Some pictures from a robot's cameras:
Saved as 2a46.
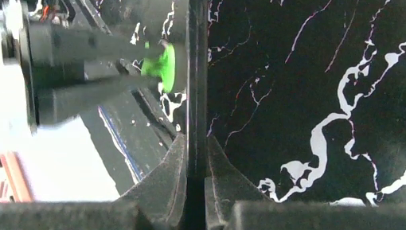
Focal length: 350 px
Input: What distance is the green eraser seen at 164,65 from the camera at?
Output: about 27.3cm
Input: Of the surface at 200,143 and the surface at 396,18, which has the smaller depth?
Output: the surface at 200,143
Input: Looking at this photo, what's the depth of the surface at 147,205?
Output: about 7.7cm
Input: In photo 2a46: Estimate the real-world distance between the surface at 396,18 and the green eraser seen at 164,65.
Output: about 16.3cm
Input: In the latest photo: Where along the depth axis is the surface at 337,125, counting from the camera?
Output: about 21.6cm
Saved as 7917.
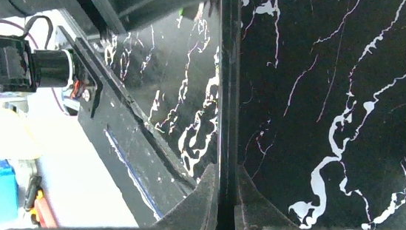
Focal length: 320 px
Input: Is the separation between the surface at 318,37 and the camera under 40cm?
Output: yes
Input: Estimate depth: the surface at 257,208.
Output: about 9.2cm
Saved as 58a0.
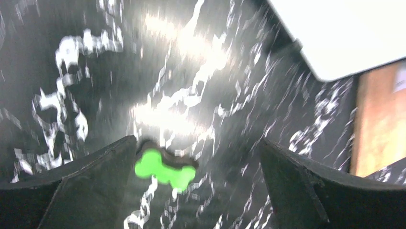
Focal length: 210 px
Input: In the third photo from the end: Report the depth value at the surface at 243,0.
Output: about 25.3cm
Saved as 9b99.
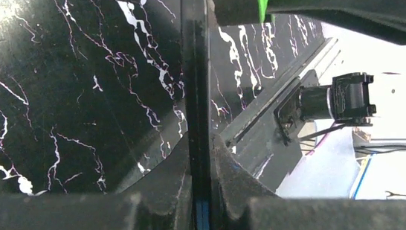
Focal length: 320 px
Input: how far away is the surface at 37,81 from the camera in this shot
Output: about 25.2cm
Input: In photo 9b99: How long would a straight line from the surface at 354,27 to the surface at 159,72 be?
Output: about 24.8cm
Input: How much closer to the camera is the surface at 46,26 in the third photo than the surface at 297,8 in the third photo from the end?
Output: 4.9cm
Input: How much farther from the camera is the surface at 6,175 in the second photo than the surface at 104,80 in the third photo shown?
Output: 61.1cm
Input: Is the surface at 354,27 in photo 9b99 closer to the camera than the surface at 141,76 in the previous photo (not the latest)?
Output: yes
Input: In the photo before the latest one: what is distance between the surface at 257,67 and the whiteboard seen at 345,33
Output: about 9.7cm
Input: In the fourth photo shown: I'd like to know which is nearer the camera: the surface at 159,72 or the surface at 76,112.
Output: the surface at 76,112
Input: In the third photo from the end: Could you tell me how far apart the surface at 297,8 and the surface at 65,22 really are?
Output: about 48.3cm
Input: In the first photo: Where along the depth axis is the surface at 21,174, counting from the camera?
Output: about 75.5cm
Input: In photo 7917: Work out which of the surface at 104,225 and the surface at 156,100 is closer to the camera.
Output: the surface at 156,100
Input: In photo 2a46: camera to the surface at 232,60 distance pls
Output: about 27.0cm
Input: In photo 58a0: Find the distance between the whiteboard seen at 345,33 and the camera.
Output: about 21.9cm
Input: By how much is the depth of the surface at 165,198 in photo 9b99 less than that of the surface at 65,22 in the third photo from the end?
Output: 51.9cm
